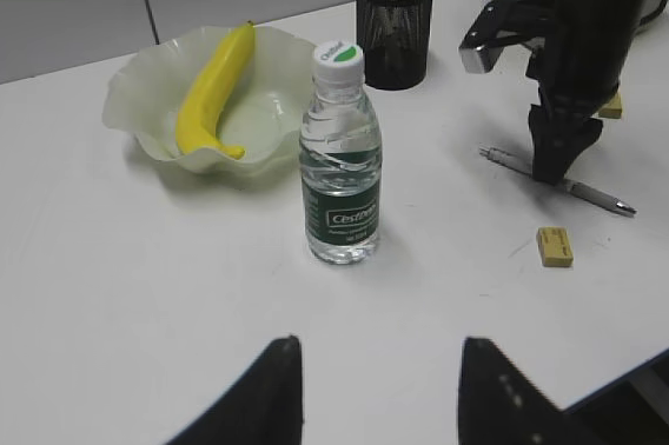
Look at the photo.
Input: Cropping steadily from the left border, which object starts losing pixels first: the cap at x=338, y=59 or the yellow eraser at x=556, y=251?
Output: The cap
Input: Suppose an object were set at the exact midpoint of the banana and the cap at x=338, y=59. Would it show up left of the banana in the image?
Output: No
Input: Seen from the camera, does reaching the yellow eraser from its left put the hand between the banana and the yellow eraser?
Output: Yes
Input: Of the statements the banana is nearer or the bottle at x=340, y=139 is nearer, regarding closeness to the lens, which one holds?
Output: The bottle is nearer
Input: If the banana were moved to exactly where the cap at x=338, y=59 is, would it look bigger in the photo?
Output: Yes
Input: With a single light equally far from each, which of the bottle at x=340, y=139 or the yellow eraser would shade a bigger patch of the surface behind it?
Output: The bottle
